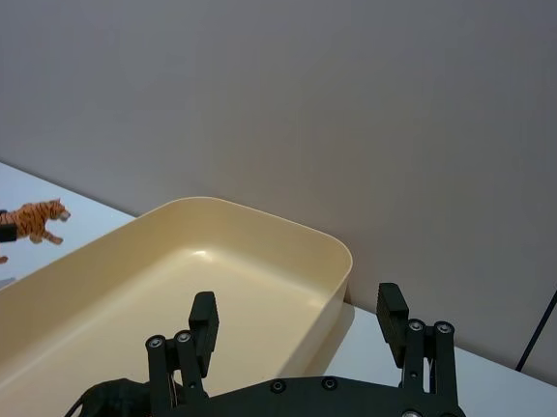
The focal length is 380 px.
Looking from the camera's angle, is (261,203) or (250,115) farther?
(261,203)

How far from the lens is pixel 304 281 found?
45.6 cm

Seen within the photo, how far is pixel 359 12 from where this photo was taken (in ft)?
1.061

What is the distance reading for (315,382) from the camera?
0.116 meters

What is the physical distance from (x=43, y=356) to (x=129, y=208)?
27.5 cm

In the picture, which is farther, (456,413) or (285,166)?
(285,166)

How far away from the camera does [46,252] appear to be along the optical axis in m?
0.523

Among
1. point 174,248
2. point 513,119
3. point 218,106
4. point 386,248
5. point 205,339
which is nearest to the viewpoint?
point 205,339

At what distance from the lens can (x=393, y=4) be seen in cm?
30.9

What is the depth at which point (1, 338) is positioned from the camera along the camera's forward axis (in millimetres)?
343

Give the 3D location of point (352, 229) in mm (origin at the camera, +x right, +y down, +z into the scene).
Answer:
(81, 23, 415)

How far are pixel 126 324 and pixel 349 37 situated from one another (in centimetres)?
36.4

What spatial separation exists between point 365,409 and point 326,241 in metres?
0.319

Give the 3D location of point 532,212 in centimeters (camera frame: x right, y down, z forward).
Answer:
(21.9, 0.4, 31.9)

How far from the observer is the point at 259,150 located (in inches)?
17.07

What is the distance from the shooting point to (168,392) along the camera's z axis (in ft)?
0.427

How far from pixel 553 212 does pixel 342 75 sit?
218 millimetres

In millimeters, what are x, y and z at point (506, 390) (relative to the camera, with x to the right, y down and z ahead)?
(222, 178, 355)

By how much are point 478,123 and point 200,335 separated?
0.283m

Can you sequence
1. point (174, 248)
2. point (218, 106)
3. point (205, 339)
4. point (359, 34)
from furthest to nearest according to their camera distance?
point (174, 248) → point (218, 106) → point (359, 34) → point (205, 339)

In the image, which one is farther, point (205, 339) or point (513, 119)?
point (513, 119)

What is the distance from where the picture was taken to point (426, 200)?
360 mm

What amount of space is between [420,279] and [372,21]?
25.6cm
